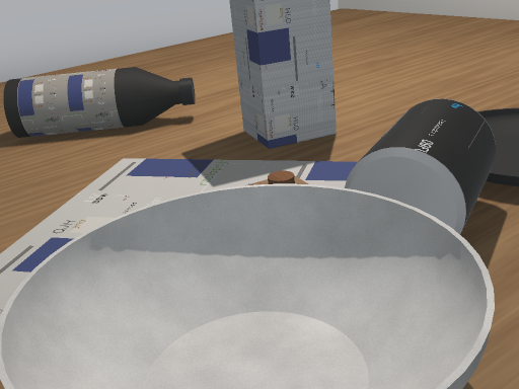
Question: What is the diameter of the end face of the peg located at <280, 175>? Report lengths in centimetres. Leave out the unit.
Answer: 2.1

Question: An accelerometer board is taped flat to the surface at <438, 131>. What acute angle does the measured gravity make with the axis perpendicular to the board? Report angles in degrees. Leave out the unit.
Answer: 18

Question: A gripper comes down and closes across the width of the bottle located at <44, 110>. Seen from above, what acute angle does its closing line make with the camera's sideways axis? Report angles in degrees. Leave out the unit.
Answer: 89

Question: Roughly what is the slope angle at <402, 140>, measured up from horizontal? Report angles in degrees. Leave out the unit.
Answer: 5

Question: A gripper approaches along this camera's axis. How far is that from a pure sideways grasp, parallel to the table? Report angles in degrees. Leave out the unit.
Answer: 24

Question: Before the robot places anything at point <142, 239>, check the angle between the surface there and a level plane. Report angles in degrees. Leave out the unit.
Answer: 63

